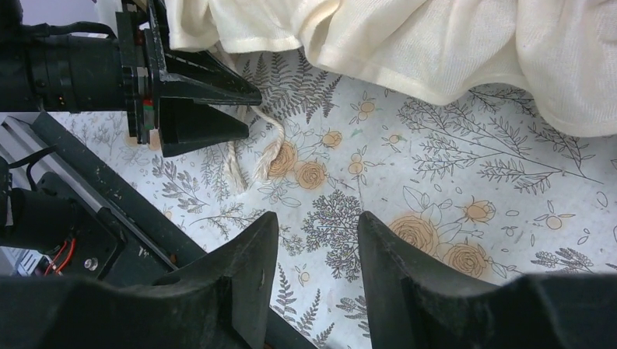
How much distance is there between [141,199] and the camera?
394mm

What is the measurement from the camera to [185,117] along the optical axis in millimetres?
307

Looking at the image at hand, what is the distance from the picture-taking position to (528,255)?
223 millimetres

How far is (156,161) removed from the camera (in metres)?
0.398

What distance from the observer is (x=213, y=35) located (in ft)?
0.848

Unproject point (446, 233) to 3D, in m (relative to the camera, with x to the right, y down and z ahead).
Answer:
(0.104, 0.044, 0.248)

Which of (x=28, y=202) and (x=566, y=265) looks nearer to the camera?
(x=566, y=265)

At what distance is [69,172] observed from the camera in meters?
0.460

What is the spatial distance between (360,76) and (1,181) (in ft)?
1.171

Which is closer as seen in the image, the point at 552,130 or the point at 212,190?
the point at 552,130

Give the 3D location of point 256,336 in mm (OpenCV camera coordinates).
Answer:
(-16, 51, 105)

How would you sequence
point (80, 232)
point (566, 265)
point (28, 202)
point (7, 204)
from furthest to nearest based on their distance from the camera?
point (80, 232), point (28, 202), point (7, 204), point (566, 265)

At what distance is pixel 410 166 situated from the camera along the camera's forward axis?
27.7 cm

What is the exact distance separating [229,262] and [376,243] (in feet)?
0.145

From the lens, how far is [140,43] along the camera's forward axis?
0.256 metres

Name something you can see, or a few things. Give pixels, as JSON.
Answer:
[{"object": "white cord", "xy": [278, 136]}]

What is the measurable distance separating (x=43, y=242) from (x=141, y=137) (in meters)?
0.210
